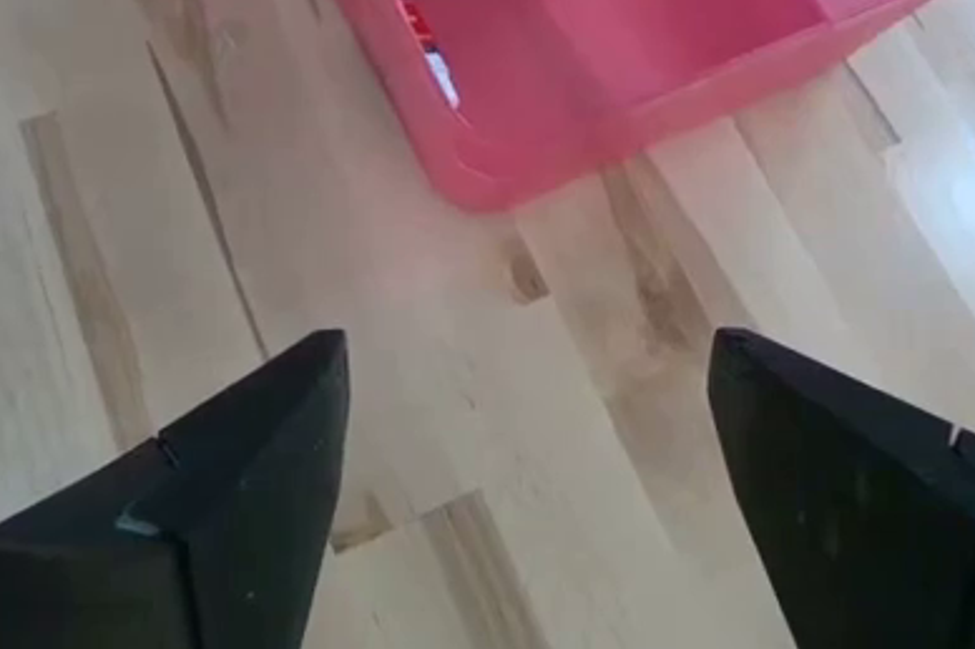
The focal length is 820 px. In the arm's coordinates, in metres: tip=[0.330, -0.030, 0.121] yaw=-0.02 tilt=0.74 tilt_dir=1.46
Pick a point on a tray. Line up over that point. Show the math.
Tray: pixel (727, 13)
Going straight down, the gripper lands at: (469, 475)
Error right in the image ≈ 0.094 m
Error up in the image ≈ 0.164 m
Image right, in the arm's axes = (cos(yaw), sin(yaw)) = (cos(-0.02), sin(-0.02)) = (1.000, -0.020)
Image up, in the arm's axes = (-sin(yaw), cos(yaw)) = (0.020, 1.000)
Move = error right × image right + error up × image up = 0.094 × (1.000, -0.020) + 0.164 × (0.020, 1.000) = (0.097, 0.162) m
Target = tip + move = (0.330, -0.030) + (0.097, 0.162) = (0.427, 0.132) m
Length of the move = √(0.097² + 0.162²) = 0.189 m
Lined up already (within 0.02 m)? 0.189 ≥ 0.02, so no
